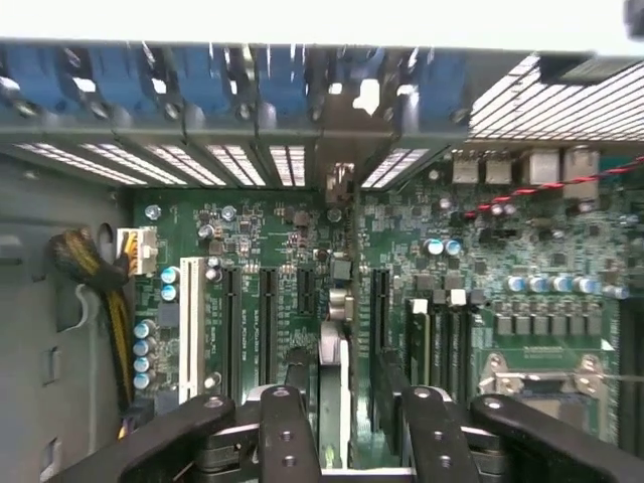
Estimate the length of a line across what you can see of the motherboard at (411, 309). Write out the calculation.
Real size ~ 27.8 cm
Opposite edges: (138, 339), (626, 287)
Size in pixels = sqrt((626 - 138)**2 + (339 - 287)**2) = 491 px
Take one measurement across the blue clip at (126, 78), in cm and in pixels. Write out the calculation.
Real size ~ 1.3 cm
Opposite edges: (96, 84), (150, 74)
Size in pixels = sqrt((150 - 96)**2 + (84 - 74)**2) = 55 px
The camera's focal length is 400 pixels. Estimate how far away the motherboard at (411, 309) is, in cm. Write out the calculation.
Depth = focal length * real size / size in pixels = 400 * 27.8 / 491 = 22.6 cm
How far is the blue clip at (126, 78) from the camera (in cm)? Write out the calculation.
Depth = focal length * real size / size in pixels = 400 * 1.3 / 55 = 9.5 cm
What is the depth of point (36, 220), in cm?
15.1
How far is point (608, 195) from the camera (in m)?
0.23
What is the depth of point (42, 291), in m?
0.15
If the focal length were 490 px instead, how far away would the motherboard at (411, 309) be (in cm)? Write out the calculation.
Depth = focal length * real size / size in pixels = 490 * 27.8 / 491 = 27.7 cm
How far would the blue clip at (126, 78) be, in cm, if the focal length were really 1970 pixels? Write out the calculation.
Depth = focal length * real size / size in pixels = 1970 * 1.3 / 55 = 46.6 cm
